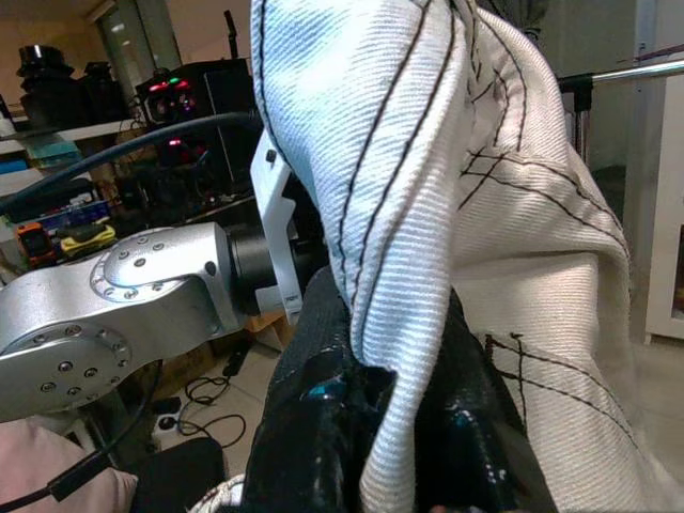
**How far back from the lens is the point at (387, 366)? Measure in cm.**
5.7

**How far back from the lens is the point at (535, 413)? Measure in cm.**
9.2

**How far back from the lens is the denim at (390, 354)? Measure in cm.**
5.7

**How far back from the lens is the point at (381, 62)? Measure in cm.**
5.9

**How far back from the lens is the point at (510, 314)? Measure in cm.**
10.7

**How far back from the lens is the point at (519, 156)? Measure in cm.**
11.3

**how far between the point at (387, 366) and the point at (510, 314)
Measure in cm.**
6.1

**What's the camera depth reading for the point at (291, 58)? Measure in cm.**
6.7

